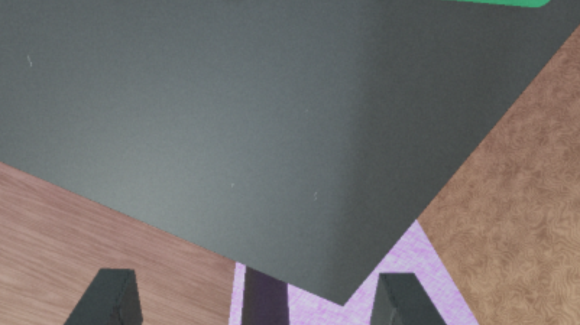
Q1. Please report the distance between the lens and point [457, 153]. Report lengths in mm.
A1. 297

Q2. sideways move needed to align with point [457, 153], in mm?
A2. right: 147

